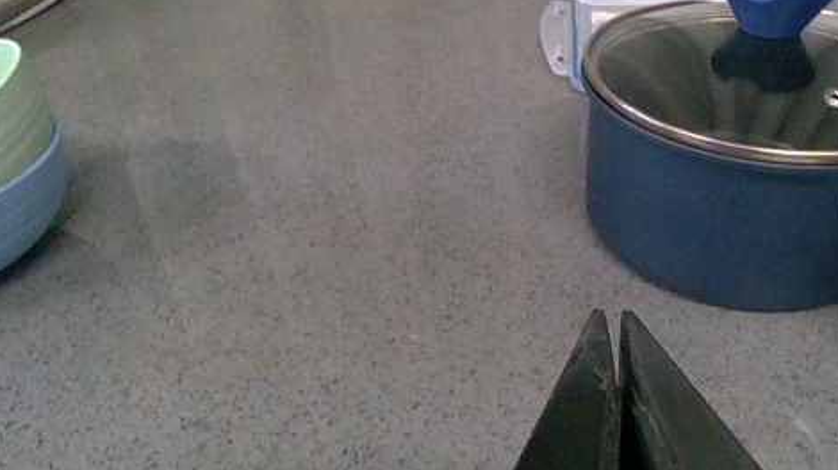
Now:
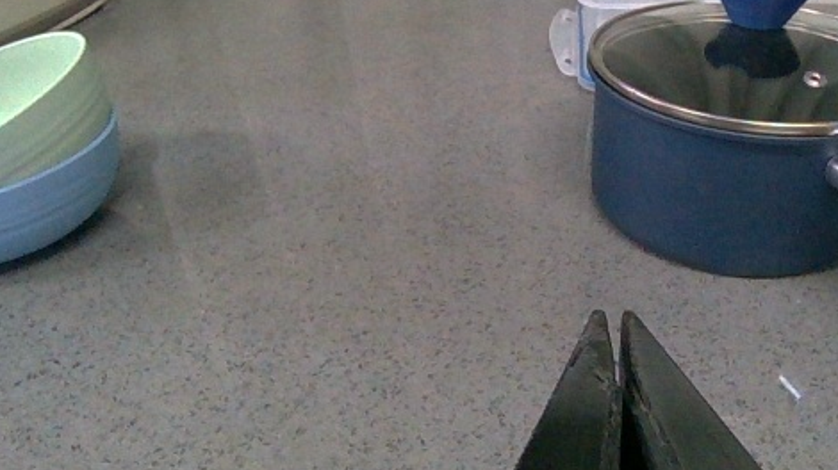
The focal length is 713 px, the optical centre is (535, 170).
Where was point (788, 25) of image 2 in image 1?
[804, 32]
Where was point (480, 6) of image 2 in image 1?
out of view
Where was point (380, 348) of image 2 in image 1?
[352, 400]
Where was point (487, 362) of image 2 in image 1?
[471, 417]
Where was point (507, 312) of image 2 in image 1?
[493, 355]
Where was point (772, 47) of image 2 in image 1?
[787, 57]
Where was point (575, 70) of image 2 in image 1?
[567, 69]
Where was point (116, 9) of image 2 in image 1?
[80, 0]
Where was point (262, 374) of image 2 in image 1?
[219, 434]
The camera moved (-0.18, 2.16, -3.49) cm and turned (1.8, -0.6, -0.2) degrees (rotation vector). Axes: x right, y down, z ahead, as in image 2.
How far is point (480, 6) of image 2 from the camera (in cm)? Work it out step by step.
In image 1: out of view, so can't triangulate
Estimated depth ~ 74.3 cm
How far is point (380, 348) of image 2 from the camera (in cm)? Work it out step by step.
In image 1: (352, 400)
Lens distortion: small
Corrected for the turn = (352, 400) rotated by (-1.8, 0.6, 0.2) degrees = (357, 424)
Parallax in y = 424 - 348 = 76 px
Pixels from centre = 424 - 170 = 254 px
Depth = (focal length * move down - pixels from centre * move ahead) / parallax = (713 * 2.16 - 254 * (-3.49)) / 76 = (1540.08 - (-886.46)) / 76 = 2426.54 / 76 = 31.9 cm
